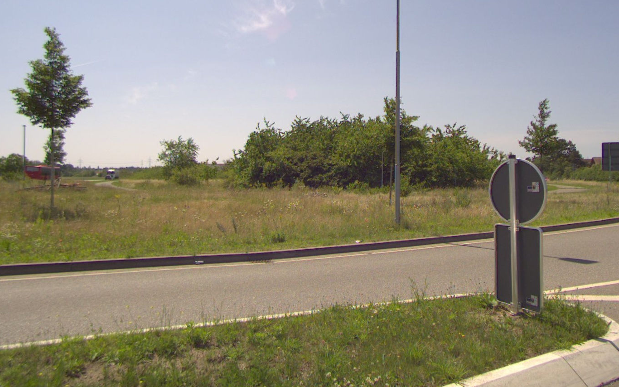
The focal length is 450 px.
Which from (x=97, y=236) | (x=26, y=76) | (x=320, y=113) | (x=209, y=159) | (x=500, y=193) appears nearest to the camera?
(x=500, y=193)

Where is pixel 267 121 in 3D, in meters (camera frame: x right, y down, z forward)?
(-5.23, -8.64, 55.25)

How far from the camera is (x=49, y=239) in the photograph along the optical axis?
28.9 feet

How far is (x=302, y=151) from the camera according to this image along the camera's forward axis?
152 feet

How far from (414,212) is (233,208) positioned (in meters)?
5.14

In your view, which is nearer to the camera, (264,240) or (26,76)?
(264,240)

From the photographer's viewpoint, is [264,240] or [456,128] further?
[456,128]

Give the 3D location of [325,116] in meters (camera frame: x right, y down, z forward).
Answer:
(2.06, -9.45, 56.61)

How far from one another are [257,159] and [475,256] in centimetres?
3800

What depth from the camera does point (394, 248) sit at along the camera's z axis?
30.5 ft

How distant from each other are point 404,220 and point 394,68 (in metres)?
3.95

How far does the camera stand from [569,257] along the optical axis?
789cm

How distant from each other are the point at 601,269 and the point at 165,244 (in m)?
7.43

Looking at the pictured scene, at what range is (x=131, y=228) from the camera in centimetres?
935

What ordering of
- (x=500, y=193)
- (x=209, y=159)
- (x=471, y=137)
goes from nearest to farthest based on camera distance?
(x=500, y=193), (x=471, y=137), (x=209, y=159)

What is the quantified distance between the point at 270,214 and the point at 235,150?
4172cm

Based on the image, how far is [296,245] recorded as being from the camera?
9.05 meters

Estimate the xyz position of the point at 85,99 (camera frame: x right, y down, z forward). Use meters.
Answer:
(-6.79, -2.74, 13.48)

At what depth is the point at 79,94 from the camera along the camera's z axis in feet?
42.8

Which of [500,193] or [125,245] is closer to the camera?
[500,193]

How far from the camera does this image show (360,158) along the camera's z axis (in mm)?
46007

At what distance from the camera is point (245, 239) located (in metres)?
9.81

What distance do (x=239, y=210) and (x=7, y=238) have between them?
227 inches
